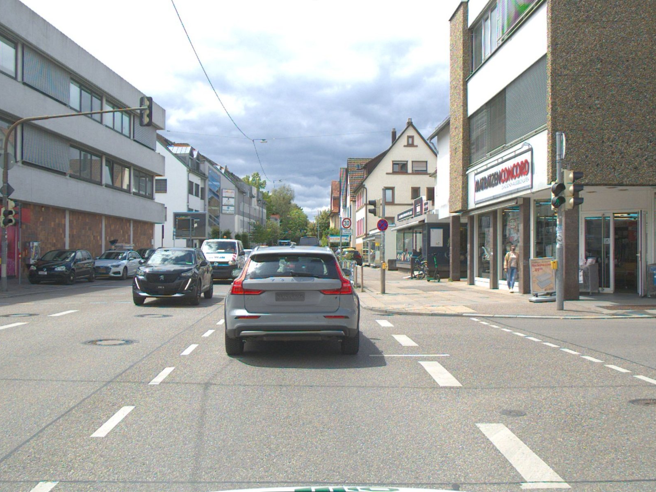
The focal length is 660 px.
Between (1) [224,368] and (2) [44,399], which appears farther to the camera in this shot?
(1) [224,368]

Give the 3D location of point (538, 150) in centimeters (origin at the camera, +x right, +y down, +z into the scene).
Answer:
(591, -257, 1876)

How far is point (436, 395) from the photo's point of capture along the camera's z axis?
679cm

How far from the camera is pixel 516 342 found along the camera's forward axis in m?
10.3

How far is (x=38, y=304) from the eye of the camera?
18.4m

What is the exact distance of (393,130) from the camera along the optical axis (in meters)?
74.2

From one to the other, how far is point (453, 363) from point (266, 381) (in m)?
2.48

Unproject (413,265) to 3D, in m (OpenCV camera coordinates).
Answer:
(4.44, 0.93, 34.50)

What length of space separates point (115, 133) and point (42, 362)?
3596cm

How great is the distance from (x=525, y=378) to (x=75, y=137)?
33.5m

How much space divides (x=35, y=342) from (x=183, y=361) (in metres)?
3.14

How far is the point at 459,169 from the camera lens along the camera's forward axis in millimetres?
27007

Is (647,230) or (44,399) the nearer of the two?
(44,399)

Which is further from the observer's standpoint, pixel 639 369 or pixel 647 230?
pixel 647 230

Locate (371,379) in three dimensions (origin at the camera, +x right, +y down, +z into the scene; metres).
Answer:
(0.49, 1.43, 7.47)

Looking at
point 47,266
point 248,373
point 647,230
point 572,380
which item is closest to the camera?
point 572,380

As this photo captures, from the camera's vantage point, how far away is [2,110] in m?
28.4

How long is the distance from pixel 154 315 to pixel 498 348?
831 centimetres

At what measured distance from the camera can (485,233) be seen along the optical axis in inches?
1098

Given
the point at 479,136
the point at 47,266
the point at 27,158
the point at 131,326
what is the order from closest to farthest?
the point at 131,326 → the point at 479,136 → the point at 47,266 → the point at 27,158

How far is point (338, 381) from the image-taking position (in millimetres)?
7367

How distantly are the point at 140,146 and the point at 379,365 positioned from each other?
41.5m

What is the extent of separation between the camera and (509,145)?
21924mm
